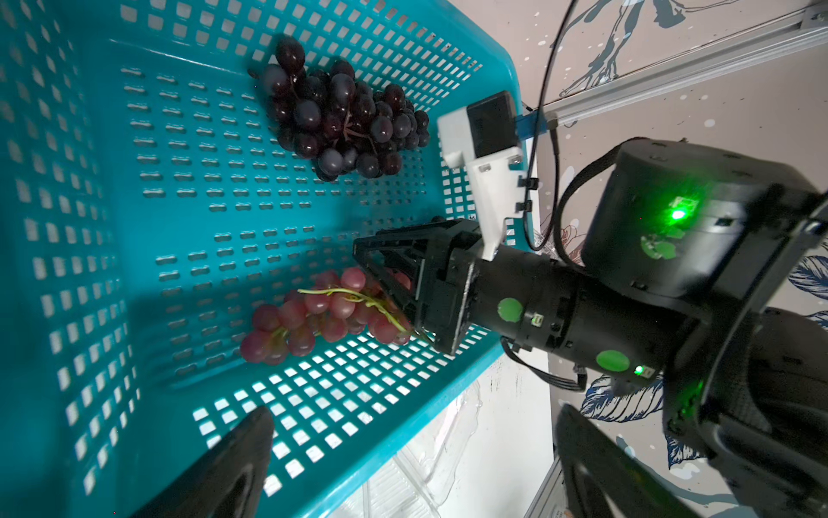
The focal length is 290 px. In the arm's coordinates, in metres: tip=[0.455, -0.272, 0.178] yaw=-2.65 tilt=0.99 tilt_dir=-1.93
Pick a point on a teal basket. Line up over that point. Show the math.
Teal basket: at (168, 223)
Spot straight below the gripper: (250, 356)
Offset right in the image ≈ -0.044 m
Offset up in the image ≈ 0.075 m
Image right, in the arm's axes = (cos(yaw), sin(yaw)) = (cos(-2.65), sin(-2.65)) = (-0.882, -0.472)
Image up, in the arm's axes = (-sin(yaw), cos(yaw)) = (0.472, -0.882)
Move = offset right × image right + offset up × image up = -0.044 × (-0.882, -0.472) + 0.075 × (0.472, -0.882) = (0.074, -0.045) m
Target = tip + move = (0.455, -0.272) + (0.074, -0.045) = (0.529, -0.317) m
Length of the move = √(0.074² + (-0.045)²) = 0.087 m
Lined up already (within 0.02 m)? 0.087 ≥ 0.02, so no
